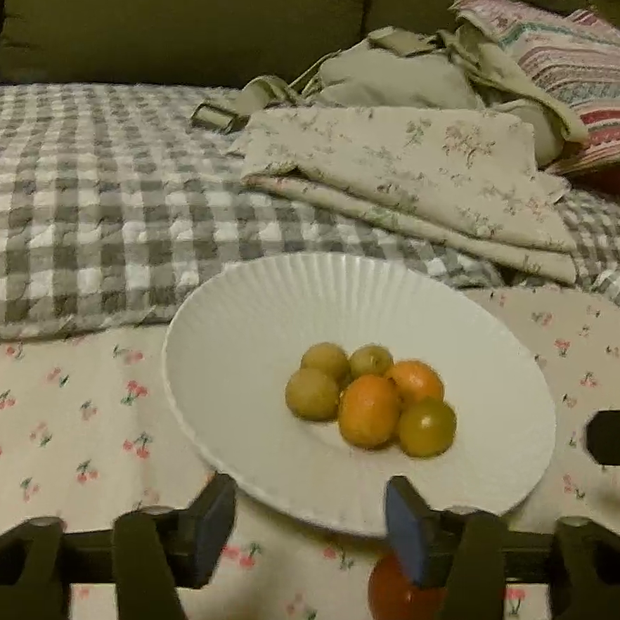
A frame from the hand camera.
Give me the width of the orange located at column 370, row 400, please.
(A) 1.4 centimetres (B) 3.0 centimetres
B
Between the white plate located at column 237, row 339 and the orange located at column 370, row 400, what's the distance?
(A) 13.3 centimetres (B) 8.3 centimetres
B
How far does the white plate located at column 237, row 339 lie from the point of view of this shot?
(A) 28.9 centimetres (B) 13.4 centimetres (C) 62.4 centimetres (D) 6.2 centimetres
A
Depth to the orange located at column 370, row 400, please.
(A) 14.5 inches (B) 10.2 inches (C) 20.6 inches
B
